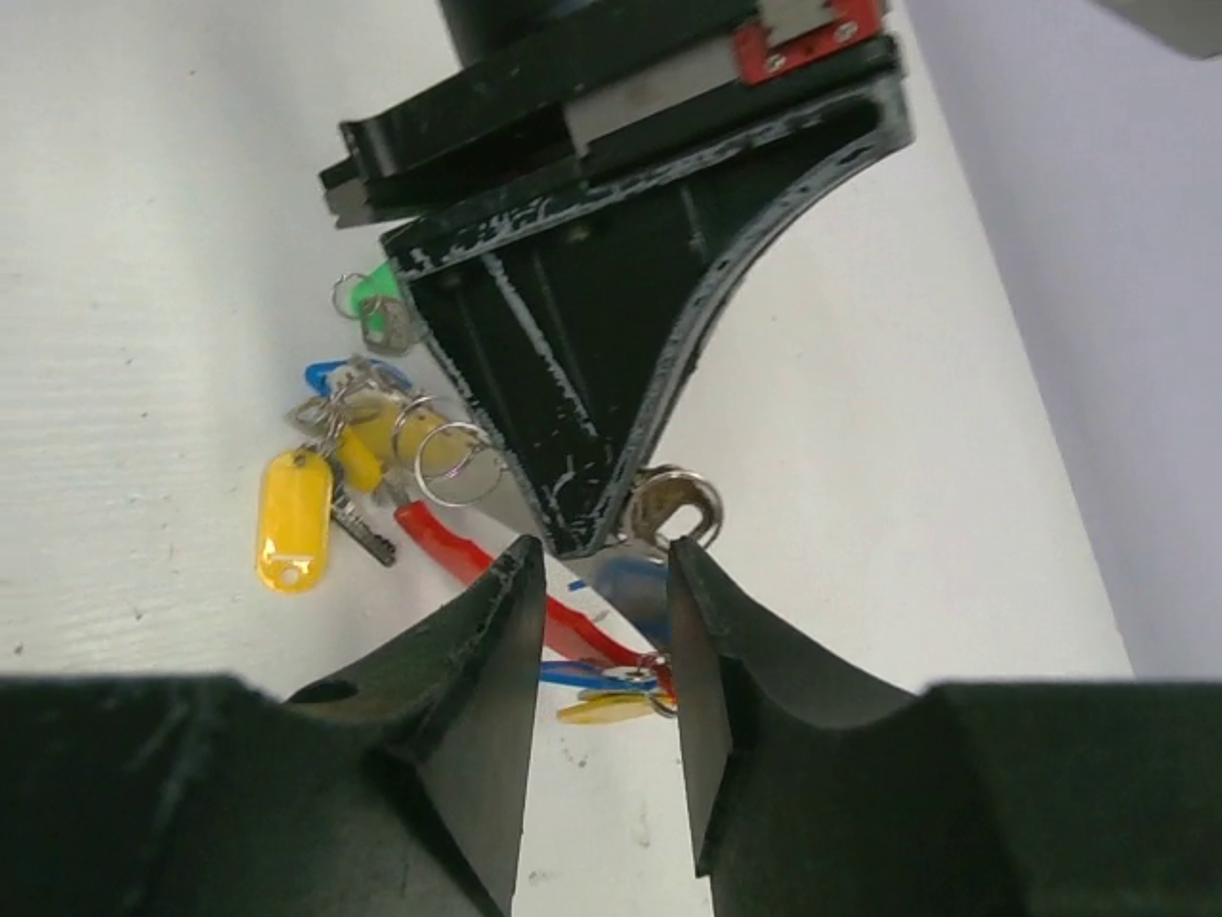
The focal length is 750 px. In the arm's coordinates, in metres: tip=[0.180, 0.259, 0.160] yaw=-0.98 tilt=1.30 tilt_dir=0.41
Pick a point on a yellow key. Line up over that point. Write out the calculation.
Yellow key: at (294, 505)
Spot straight below the gripper: (390, 636)
Gap right in the image ≈ -0.040 m
Gap up in the image ≈ 0.039 m
Image right, in the arm's axes = (cos(yaw), sin(yaw)) = (cos(-0.98), sin(-0.98)) = (0.557, -0.830)
Image up, in the arm's axes = (-sin(yaw), cos(yaw)) = (0.830, 0.557)
Move = gap right × image right + gap up × image up = -0.040 × (0.557, -0.830) + 0.039 × (0.830, 0.557) = (0.010, 0.055) m
Target = tip + move = (0.180, 0.259) + (0.010, 0.055) = (0.190, 0.314) m
Distance to move = √(0.010² + 0.055²) = 0.056 m
Lined up to begin with (within 0.02 m)? 0.056 ≥ 0.02, so no
